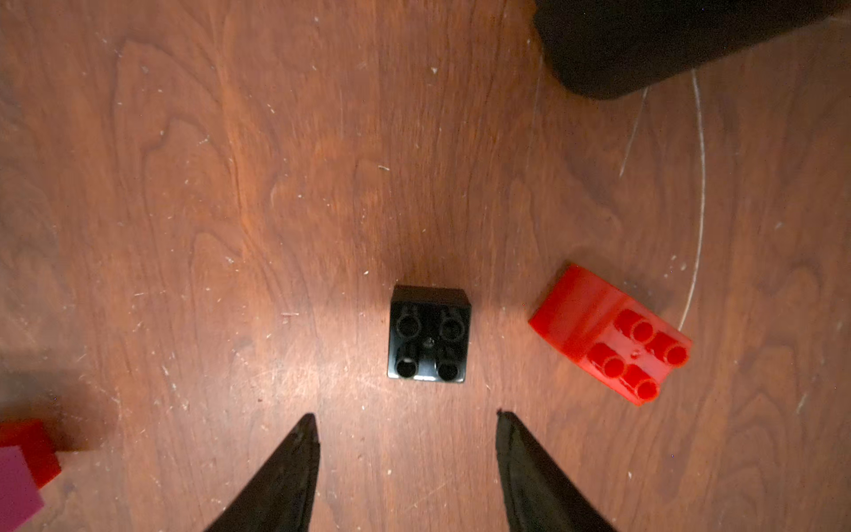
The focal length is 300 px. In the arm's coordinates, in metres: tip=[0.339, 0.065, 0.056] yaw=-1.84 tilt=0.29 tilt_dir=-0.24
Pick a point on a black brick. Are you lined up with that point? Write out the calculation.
Black brick: at (428, 338)
Where the gripper would land: (413, 382)
Offset right in the image ≈ 0.007 m
Offset up in the image ≈ 0.017 m
Image right, in the arm's axes = (cos(yaw), sin(yaw)) = (cos(-1.84), sin(-1.84)) = (-0.266, -0.964)
Image up, in the arm's axes = (-sin(yaw), cos(yaw)) = (0.964, -0.266)
Move = offset right * image right + offset up * image up = 0.007 * (-0.266, -0.964) + 0.017 * (0.964, -0.266) = (0.015, -0.011) m
Target = tip + move = (0.339, 0.065) + (0.015, -0.011) = (0.354, 0.054) m
Distance to move = sqrt(0.015^2 + (-0.011)^2) = 0.019 m
Lined up (within 0.02 m)? 0.019 < 0.02, so yes
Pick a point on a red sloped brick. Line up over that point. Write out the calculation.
Red sloped brick: at (607, 334)
Where the gripper would land: (413, 382)
Offset right in the image ≈ 0.078 m
Offset up in the image ≈ 0.019 m
Image right, in the arm's axes = (cos(yaw), sin(yaw)) = (cos(-1.84), sin(-1.84)) = (-0.266, -0.964)
Image up, in the arm's axes = (-sin(yaw), cos(yaw)) = (0.964, -0.266)
Move = offset right * image right + offset up * image up = 0.078 * (-0.266, -0.964) + 0.019 * (0.964, -0.266) = (-0.002, -0.080) m
Target = tip + move = (0.339, 0.065) + (-0.002, -0.080) = (0.337, -0.015) m
Distance to move = sqrt((-0.002)^2 + (-0.080)^2) = 0.080 m
Lined up to begin with (within 0.02 m)? 0.080 >= 0.02, so no
